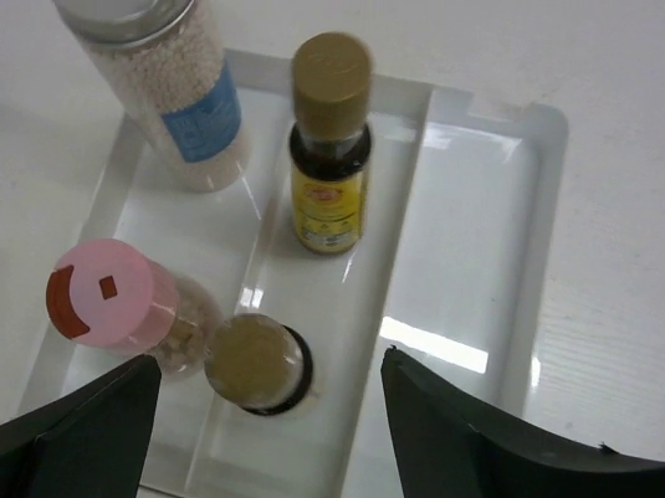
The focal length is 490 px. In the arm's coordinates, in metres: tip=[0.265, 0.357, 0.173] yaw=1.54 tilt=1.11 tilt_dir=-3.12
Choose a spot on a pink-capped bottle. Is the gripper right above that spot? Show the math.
Pink-capped bottle: at (113, 301)
Spot straight below the gripper: (301, 392)
Error right in the picture ≈ -0.069 m
Error up in the picture ≈ 0.031 m
Picture right, in the arm's axes = (cos(yaw), sin(yaw)) = (cos(1.54), sin(1.54)) = (0.031, 1.000)
Picture up, in the arm's axes = (-sin(yaw), cos(yaw)) = (-1.000, 0.031)
Move = error right * picture right + error up * picture up = -0.069 * (0.031, 1.000) + 0.031 * (-1.000, 0.031) = (-0.033, -0.068) m
Target = tip + move = (0.265, 0.357) + (-0.033, -0.068) = (0.232, 0.289) m
Distance to move = sqrt((-0.033)^2 + (-0.068)^2) = 0.076 m
Lined up (within 0.02 m)? 0.076 >= 0.02, so no
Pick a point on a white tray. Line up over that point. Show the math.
White tray: at (441, 278)
Spot straight below the gripper: (301, 392)
Error right in the picture ≈ 0.088 m
Error up in the picture ≈ 0.067 m
Picture right, in the arm's axes = (cos(yaw), sin(yaw)) = (cos(1.54), sin(1.54)) = (0.031, 1.000)
Picture up, in the arm's axes = (-sin(yaw), cos(yaw)) = (-1.000, 0.031)
Move = error right * picture right + error up * picture up = 0.088 * (0.031, 1.000) + 0.067 * (-1.000, 0.031) = (-0.064, 0.090) m
Target = tip + move = (0.265, 0.357) + (-0.064, 0.090) = (0.201, 0.447) m
Distance to move = sqrt((-0.064)^2 + 0.090^2) = 0.110 m
Lined up to begin with (within 0.02 m)? 0.110 >= 0.02, so no
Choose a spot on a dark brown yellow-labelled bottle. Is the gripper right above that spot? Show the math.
Dark brown yellow-labelled bottle: at (331, 65)
Spot straight below the gripper: (301, 392)
Error right in the picture ≈ 0.023 m
Error up in the picture ≈ 0.100 m
Picture right, in the arm's axes = (cos(yaw), sin(yaw)) = (cos(1.54), sin(1.54)) = (0.031, 1.000)
Picture up, in the arm's axes = (-sin(yaw), cos(yaw)) = (-1.000, 0.031)
Move = error right * picture right + error up * picture up = 0.023 * (0.031, 1.000) + 0.100 * (-1.000, 0.031) = (-0.099, 0.026) m
Target = tip + move = (0.265, 0.357) + (-0.099, 0.026) = (0.166, 0.383) m
Distance to move = sqrt((-0.099)^2 + 0.026^2) = 0.102 m
Lined up (within 0.02 m)? 0.102 >= 0.02, so no
